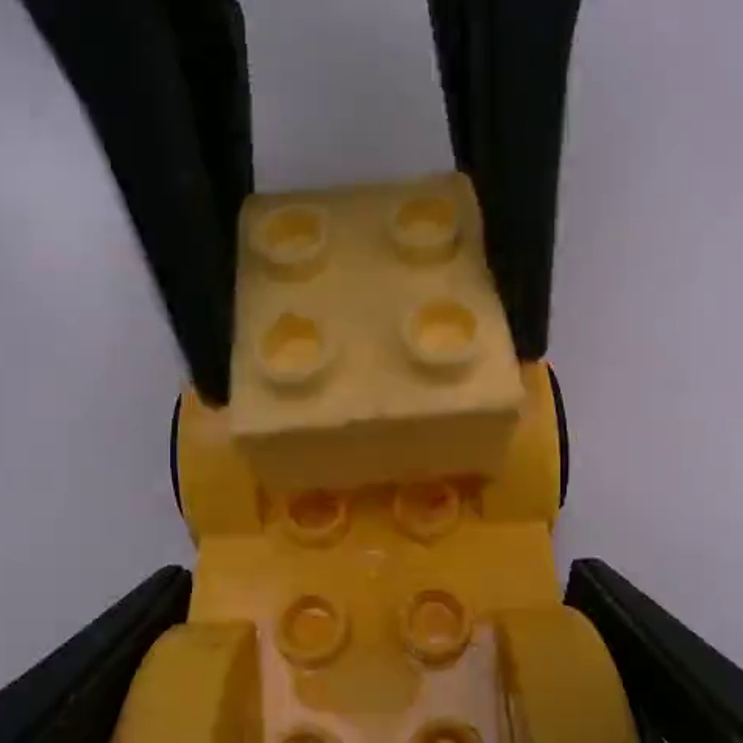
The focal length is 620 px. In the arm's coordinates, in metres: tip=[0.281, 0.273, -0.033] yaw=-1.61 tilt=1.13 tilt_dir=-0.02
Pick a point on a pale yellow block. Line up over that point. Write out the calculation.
Pale yellow block: at (376, 419)
Spot straight below the gripper: (385, 600)
Gap right in the image ≈ 0.001 m
Gap up in the image ≈ 0.006 m
Image right, in the arm's axes = (cos(yaw), sin(yaw)) = (cos(-1.61), sin(-1.61)) = (-0.039, -0.999)
Image up, in the arm's axes = (-sin(yaw), cos(yaw)) = (0.999, -0.039)
Move = gap right × image right + gap up × image up = 0.001 × (-0.039, -0.999) + 0.006 × (0.999, -0.039) = (0.006, -0.001) m
Goal = tip + move = (0.281, 0.273) + (0.006, -0.001) = (0.287, 0.272) m
Distance to move = √(0.006² + (-0.001)²) = 0.006 m
Lined up to begin with (within 0.02 m)? 0.006 < 0.02, so yes
